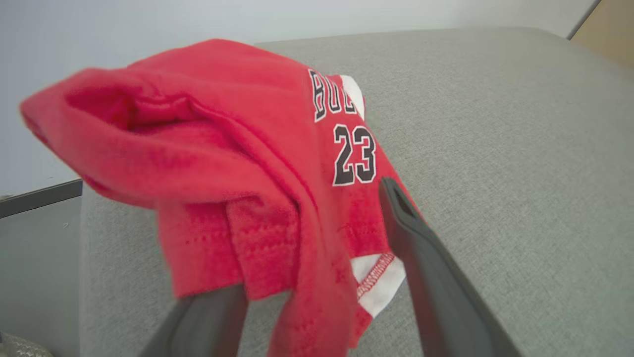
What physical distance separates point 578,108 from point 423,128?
0.246 metres

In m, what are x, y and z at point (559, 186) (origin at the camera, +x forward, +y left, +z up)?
(0.205, -0.210, -0.009)

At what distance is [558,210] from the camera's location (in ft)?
0.615

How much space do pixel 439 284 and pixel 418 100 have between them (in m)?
0.229

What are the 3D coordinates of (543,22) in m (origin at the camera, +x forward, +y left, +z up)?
(0.653, -0.639, 0.434)

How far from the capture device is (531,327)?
0.133m

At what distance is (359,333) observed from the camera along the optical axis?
0.392 ft

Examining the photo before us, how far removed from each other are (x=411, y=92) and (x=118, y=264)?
0.916 feet

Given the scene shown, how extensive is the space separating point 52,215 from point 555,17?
130.7cm

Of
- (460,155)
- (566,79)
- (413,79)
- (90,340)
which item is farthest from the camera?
(566,79)

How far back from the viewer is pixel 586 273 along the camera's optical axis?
157 millimetres

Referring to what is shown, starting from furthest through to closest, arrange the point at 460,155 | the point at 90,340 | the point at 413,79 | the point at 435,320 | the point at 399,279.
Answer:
the point at 413,79 > the point at 460,155 > the point at 399,279 > the point at 90,340 > the point at 435,320

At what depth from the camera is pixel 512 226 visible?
0.172 m

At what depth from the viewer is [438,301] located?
0.199ft

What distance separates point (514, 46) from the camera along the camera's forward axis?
39.0 centimetres

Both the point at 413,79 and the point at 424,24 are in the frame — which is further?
the point at 424,24

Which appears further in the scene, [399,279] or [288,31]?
[288,31]

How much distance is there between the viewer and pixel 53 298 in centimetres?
35.8

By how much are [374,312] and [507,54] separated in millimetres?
438

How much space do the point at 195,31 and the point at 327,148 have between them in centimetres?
39.2

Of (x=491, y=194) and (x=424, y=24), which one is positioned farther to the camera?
(x=424, y=24)

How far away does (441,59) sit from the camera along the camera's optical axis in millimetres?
319

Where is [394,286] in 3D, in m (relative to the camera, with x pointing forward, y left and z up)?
(0.134, -0.042, -0.061)
